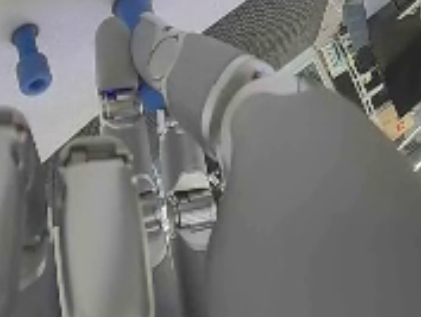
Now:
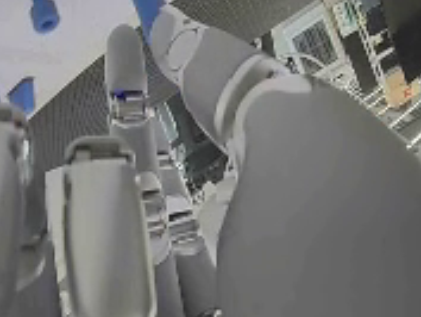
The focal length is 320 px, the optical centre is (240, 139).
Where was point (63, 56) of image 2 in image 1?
[54, 120]
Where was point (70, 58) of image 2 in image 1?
[62, 122]
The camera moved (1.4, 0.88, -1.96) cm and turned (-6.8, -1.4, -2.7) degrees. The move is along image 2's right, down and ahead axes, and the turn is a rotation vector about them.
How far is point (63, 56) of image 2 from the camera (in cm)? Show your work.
Match in image 1: (54, 120)
Lens distortion: too large to triangulate
Estimated depth ≈ 21.0 cm
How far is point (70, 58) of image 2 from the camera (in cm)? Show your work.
Match in image 1: (62, 122)
Lens distortion: too large to triangulate
Estimated depth ≈ 22.1 cm
